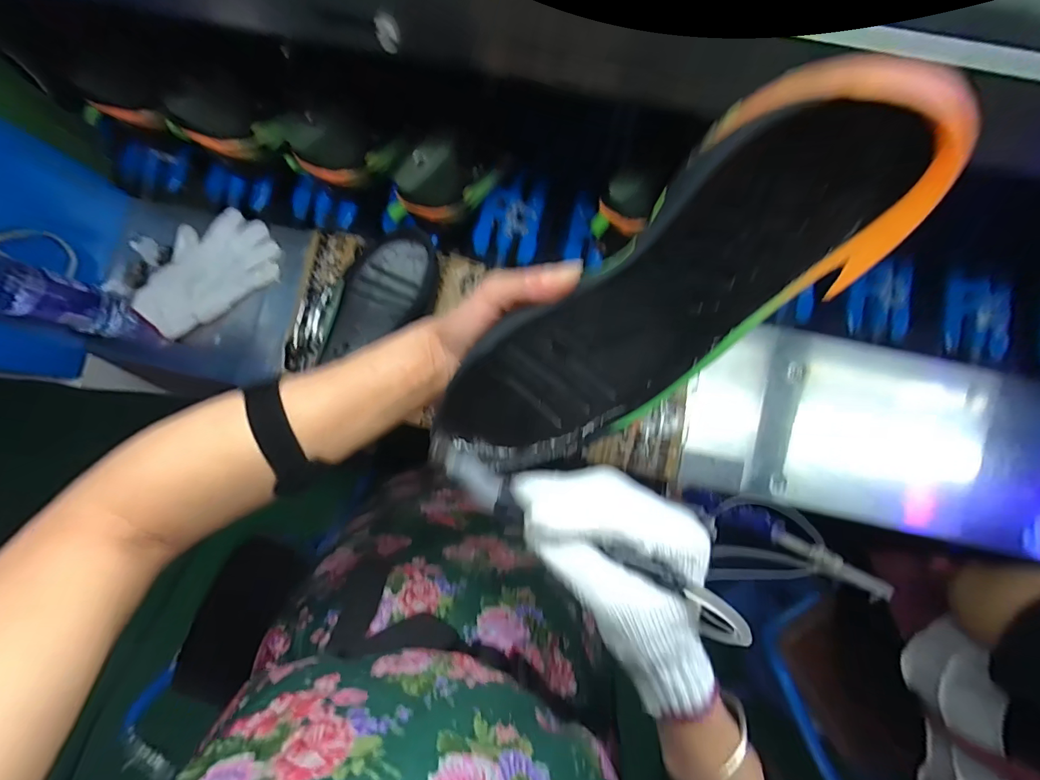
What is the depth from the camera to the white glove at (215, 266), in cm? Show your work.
Edges: (135, 311), (267, 227)
Physical size across the view ≈ 21.8 cm
Apparent size = √((267 - 135)² + (311 - 227)²) = 156 px
Focal length ≈ 450 px
Distance = focal length × physical size / apparent size = 450 × 21.8 / 156 = 62.9 cm
